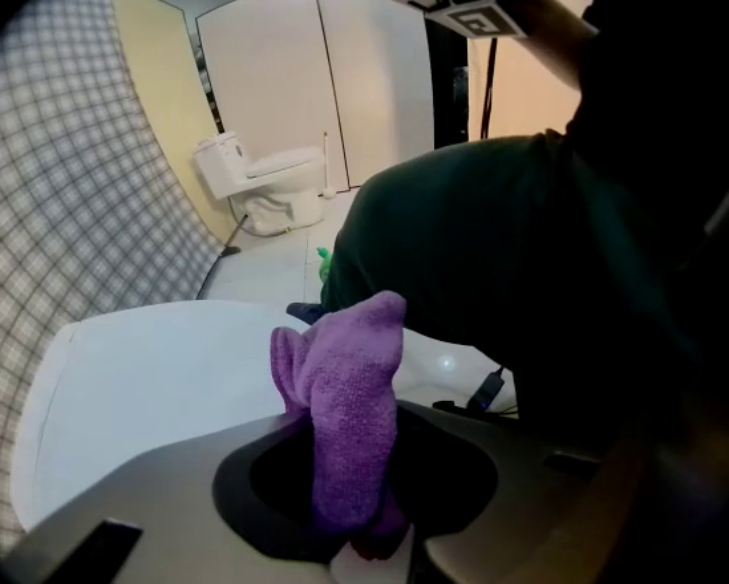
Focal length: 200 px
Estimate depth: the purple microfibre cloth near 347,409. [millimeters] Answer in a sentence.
That's 81 millimeters.
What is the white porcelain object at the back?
A toilet
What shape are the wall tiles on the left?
Square
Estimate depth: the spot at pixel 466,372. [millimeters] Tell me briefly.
550 millimeters from the camera.
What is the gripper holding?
The gripper is holding a purple cloth.
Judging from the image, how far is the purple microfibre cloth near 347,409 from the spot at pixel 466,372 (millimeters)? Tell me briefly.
Around 601 millimeters.
